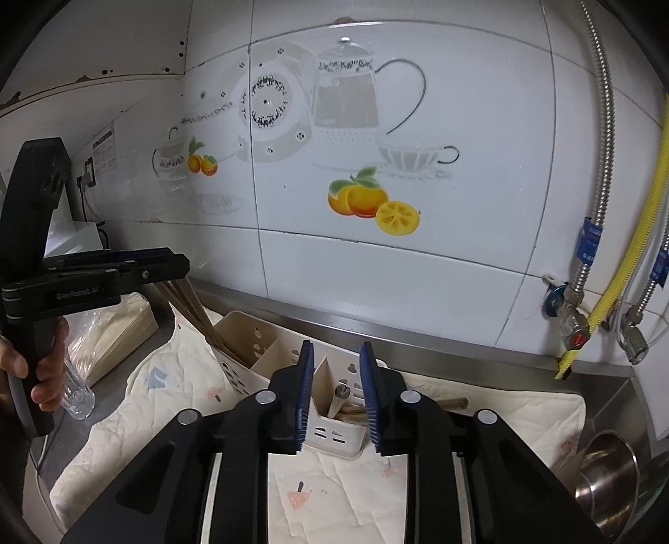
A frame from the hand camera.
How far from the camera would you say pixel [164, 204] is? Give it in m. A rough figure will do.
I'd estimate 0.37 m.
Guess how far pixel [503, 201] is from the lens. Give it in m. A rough figure will do.
Maybe 0.20 m.
What depth does the camera see pixel [313, 245] at? Give it in m. A rough figure will do.
It's 0.31 m away.
depth of pixel [415, 75]
Give it in m. A rough figure will do.
Approximately 0.17 m.
What's the distance to pixel [395, 295] from the camera position? Give it in m. A rough figure will do.
Approximately 0.30 m.
Find out if pixel [229, 325] is farther than 0.1 m from the camera
True or false?
True
Q: distance between pixel [164, 204] and pixel [313, 245]? Give it in m. A rough figure will do.
approx 0.30 m
How far is pixel [486, 460] from me, looking through this camera? Give it in m. A rough figure will do.
Estimated at 0.05 m.
